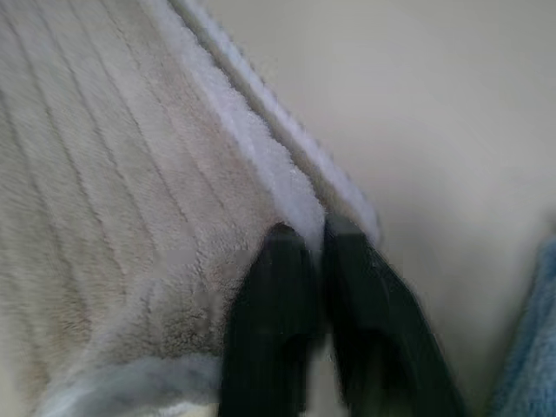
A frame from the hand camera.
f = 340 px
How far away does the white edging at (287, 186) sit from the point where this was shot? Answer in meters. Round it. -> About 0.10 m.
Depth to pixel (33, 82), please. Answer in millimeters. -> Estimated at 123 mm.
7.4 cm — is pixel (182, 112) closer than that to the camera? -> no
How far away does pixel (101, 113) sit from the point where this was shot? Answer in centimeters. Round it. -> Looks like 12 cm.
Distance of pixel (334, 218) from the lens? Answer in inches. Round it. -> Maybe 3 in.
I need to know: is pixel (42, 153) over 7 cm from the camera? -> yes
